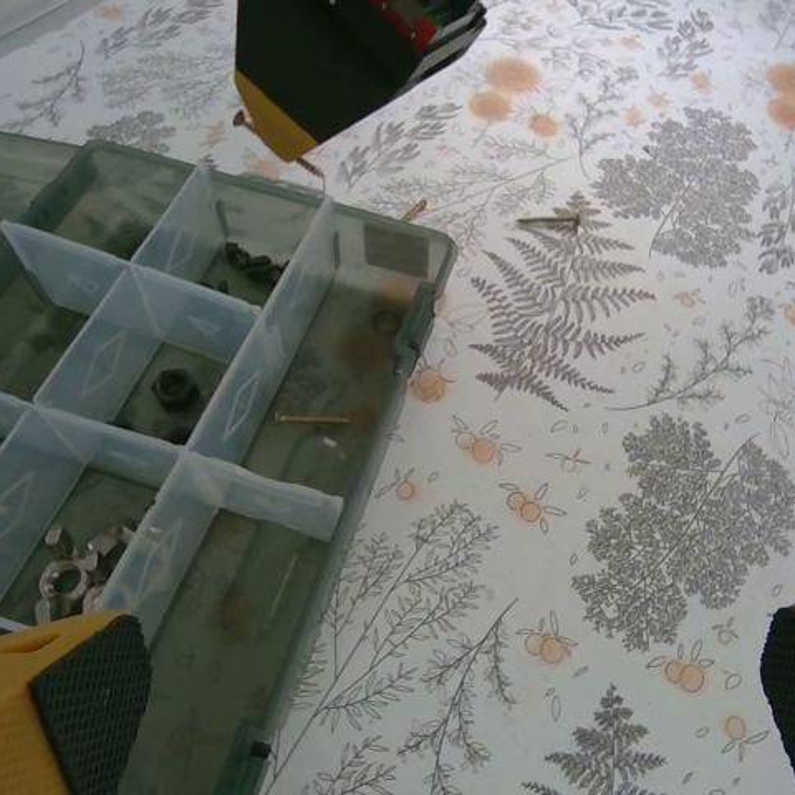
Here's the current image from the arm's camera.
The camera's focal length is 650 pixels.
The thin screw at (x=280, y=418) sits 314 mm from the camera.
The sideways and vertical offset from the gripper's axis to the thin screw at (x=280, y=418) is 82 mm to the left and 72 mm down.
